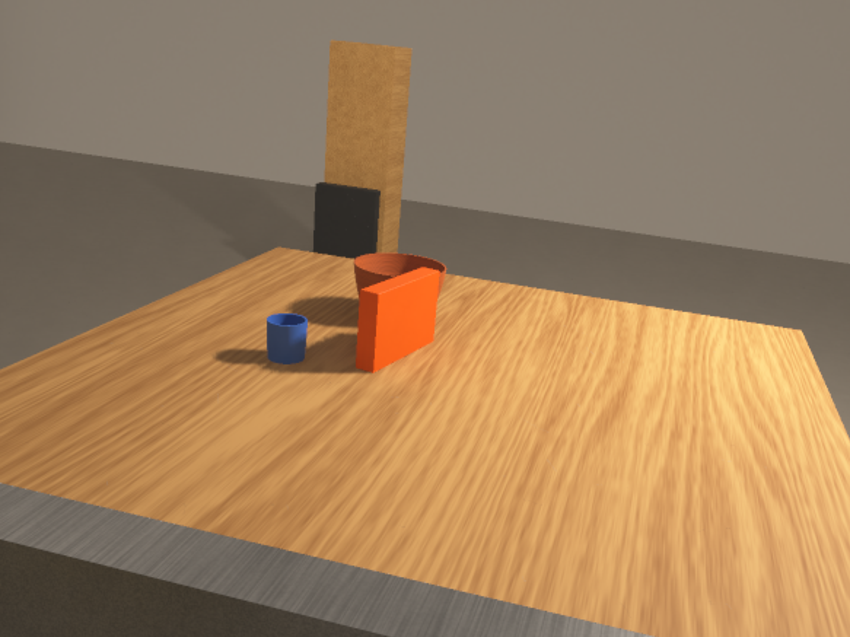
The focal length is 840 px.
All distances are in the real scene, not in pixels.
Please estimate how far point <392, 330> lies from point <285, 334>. 13.0 cm.
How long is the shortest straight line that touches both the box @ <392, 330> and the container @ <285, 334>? 6.4 cm.
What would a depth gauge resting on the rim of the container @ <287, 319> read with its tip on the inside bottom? 4.4 cm.
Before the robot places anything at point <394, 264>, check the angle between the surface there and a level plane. 81 degrees.
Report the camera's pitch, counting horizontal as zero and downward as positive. 18 degrees.
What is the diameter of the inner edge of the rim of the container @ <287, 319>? 4.3 cm.
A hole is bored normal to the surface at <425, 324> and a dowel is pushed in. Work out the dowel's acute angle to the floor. 0 degrees.
